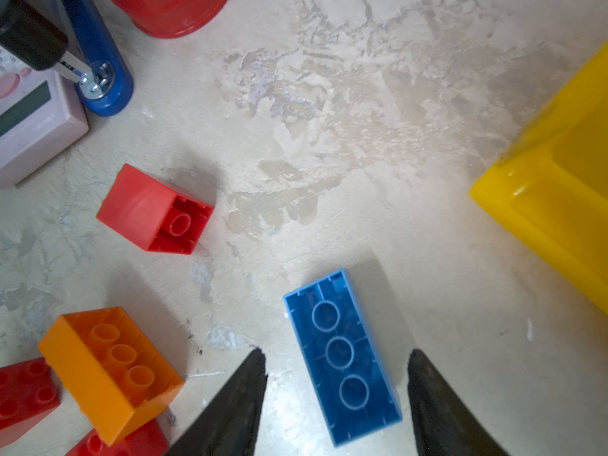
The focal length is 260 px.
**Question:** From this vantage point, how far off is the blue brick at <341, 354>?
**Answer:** 12.4 centimetres

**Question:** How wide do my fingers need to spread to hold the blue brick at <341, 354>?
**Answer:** 3.4 centimetres

